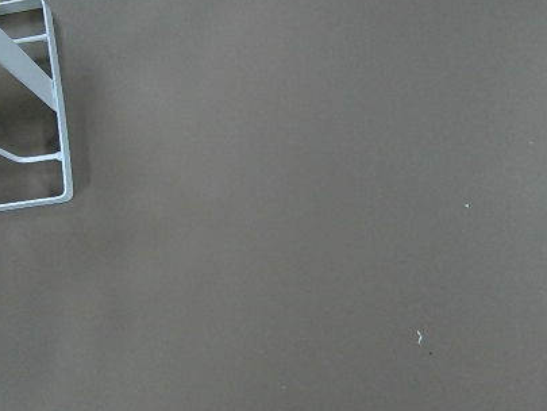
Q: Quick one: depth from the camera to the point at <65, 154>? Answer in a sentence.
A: The point at <65, 154> appears at a camera distance of 38.2 centimeters.
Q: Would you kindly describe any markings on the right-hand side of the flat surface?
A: There are a few tiny pale specks, including a small squiggly one towards the bottom.
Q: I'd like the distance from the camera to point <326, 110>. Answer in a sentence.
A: The camera depth at point <326, 110> is 40.0 centimeters.
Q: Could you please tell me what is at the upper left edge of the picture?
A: It is part of an open frame with rounded corners and several bars across it.
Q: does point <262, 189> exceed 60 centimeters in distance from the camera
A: No.
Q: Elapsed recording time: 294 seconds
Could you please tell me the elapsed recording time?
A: The elapsed recording time is 294 seconds.
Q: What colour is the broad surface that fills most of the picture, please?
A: The surface is a brownish grey.
